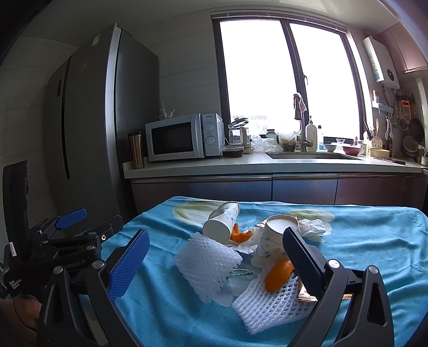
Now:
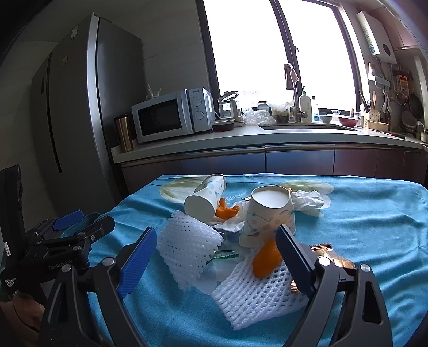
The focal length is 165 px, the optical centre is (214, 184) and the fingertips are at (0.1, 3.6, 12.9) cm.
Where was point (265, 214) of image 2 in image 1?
[277, 239]
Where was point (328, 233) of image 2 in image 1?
[329, 257]
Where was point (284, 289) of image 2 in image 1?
[292, 301]
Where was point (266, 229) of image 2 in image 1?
[276, 251]
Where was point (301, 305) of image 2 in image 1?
[306, 314]
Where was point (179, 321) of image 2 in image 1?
[201, 329]
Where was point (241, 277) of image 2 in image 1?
[256, 291]
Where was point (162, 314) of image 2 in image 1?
[184, 323]
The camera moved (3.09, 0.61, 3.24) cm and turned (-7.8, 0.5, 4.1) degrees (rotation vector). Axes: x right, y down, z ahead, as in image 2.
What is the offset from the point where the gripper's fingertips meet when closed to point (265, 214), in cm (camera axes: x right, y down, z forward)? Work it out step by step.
Same point in image 1: (277, 239)
Lens distortion: too large to triangulate
Depth ≈ 19.0 cm
Right of the camera ≈ 6.1 cm
Down from the camera ≈ 3.5 cm
Offset = (right, down, depth) - fingertips = (6.1, 3.5, 19.0) - (0.1, 3.6, 12.9) = (6.0, -0.1, 6.1) cm
Between the fingers? no
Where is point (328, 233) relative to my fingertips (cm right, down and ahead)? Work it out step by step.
Same point in image 1: (329, 257)
Lens distortion: too large to triangulate
Depth ≈ 21.0 cm
Right of the camera ≈ 18.3 cm
Down from the camera ≈ 7.9 cm
Offset = (right, down, depth) - fingertips = (18.3, 7.9, 21.0) - (0.1, 3.6, 12.9) = (18.2, 4.3, 8.1) cm
Between the fingers? no
